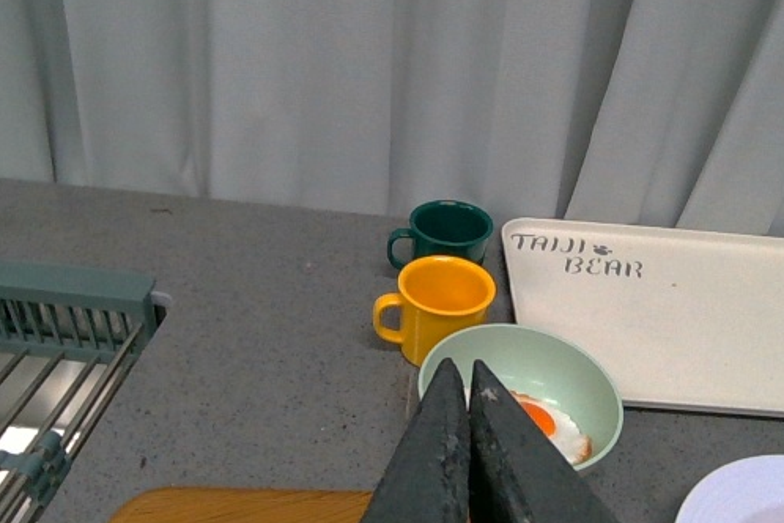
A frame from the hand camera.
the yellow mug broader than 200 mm no
